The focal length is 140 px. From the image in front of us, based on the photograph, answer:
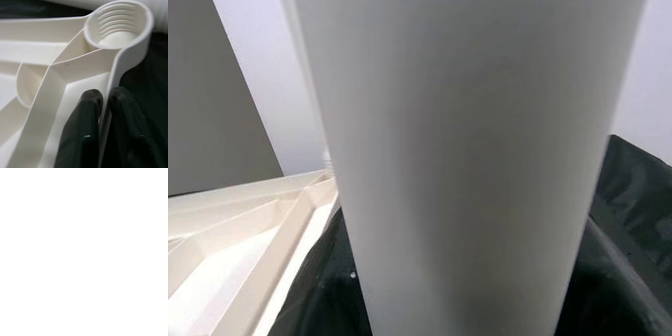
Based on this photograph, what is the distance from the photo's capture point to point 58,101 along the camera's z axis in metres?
0.140

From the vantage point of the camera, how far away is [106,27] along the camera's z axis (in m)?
0.143

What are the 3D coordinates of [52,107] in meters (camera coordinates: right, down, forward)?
(-0.029, 0.022, 0.135)

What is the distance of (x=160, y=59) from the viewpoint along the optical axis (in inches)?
4.83

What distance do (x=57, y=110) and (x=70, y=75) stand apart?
0.036 m

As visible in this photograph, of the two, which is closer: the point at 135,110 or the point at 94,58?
the point at 135,110

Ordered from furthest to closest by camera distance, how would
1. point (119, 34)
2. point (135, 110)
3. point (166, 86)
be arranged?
point (119, 34), point (166, 86), point (135, 110)

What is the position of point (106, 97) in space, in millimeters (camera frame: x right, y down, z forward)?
(16, 9, 98)

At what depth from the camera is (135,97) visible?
8.0 cm

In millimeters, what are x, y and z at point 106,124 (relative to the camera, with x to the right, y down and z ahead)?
(14, 26, 90)

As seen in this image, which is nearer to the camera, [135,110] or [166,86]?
[135,110]

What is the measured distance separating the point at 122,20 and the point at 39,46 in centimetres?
11.1

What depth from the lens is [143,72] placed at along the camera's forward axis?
0.398ft

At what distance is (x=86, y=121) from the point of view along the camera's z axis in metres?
0.062

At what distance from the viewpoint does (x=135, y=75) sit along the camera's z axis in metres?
0.123

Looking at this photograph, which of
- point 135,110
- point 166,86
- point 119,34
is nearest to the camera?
point 135,110

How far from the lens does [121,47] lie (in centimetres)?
11.5

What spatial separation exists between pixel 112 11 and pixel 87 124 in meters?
0.116

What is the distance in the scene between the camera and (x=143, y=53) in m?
0.125

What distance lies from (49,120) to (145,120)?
0.093m

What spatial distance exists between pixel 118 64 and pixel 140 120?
0.215 feet

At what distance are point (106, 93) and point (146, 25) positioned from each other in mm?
71

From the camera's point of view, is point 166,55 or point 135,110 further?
point 166,55
